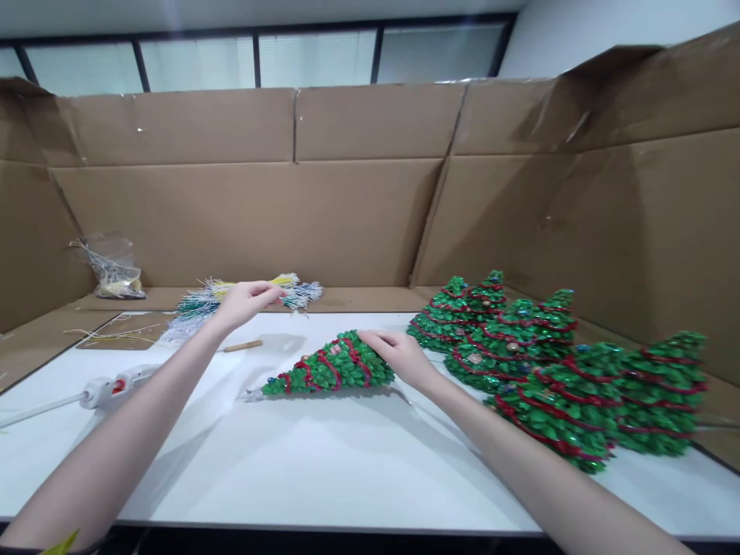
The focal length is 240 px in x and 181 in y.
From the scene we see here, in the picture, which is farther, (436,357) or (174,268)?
(174,268)

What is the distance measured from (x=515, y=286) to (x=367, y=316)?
497 millimetres

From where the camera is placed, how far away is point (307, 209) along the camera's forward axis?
23.99 inches

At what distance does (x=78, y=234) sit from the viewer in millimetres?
425

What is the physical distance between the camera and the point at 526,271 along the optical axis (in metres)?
0.87

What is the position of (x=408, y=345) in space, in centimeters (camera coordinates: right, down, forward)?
(4.3, 11.3, 34.2)

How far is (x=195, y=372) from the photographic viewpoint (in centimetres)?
21.8

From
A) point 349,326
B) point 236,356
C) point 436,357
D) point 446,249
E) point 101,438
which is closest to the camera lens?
point 101,438

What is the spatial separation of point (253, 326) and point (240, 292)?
0.732 feet

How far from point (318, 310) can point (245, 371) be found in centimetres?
26.8

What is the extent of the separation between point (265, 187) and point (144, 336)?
531 mm

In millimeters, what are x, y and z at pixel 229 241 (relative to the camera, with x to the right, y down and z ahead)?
(-368, -133, 575)

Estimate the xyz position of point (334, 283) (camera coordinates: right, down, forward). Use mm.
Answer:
(-104, 23, 736)

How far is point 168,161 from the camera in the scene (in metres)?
0.44

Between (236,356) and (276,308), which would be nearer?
(236,356)

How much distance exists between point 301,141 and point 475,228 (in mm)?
525

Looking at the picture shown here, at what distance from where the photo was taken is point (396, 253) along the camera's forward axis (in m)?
0.74

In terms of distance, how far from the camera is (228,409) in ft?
0.89

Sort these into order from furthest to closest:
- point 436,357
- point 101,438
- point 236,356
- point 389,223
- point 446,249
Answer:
point 446,249 → point 389,223 → point 436,357 → point 236,356 → point 101,438

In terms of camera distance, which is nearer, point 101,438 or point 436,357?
point 101,438

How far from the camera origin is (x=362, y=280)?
0.76m

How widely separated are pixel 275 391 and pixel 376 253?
0.53m

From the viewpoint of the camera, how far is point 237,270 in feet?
2.03
